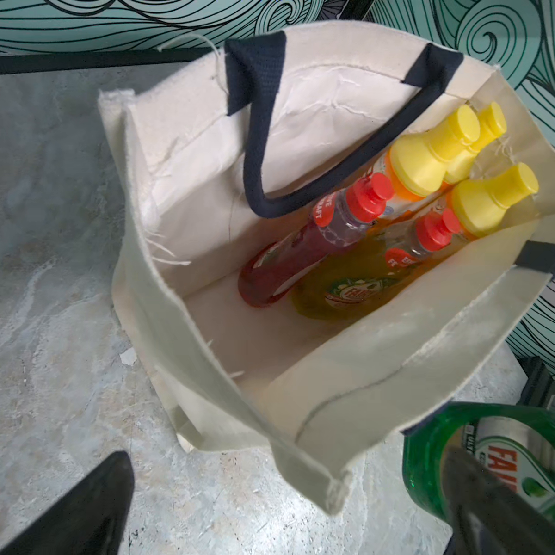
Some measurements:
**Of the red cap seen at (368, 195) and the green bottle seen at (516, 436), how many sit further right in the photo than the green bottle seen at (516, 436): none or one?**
none

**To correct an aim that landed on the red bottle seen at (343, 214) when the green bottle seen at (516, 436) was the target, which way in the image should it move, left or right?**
right

